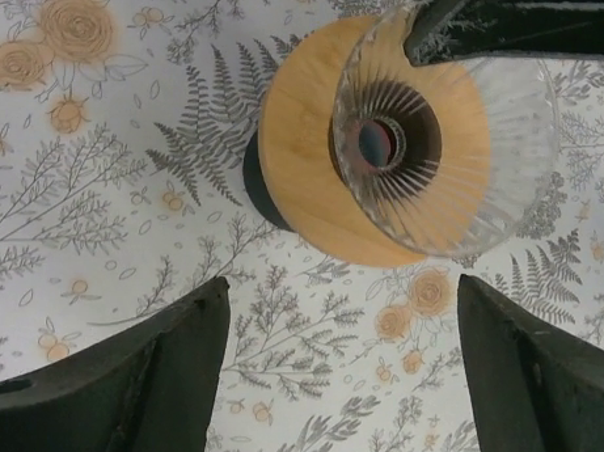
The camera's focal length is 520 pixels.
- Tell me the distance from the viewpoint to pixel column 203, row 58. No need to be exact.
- roughly 14 inches
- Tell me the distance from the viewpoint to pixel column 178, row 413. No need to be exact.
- roughly 4 inches
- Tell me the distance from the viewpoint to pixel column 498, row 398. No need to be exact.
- roughly 4 inches
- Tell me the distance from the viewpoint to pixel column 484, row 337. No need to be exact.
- roughly 5 inches
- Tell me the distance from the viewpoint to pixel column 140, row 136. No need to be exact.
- roughly 14 inches
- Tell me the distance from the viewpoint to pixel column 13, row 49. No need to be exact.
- roughly 13 inches
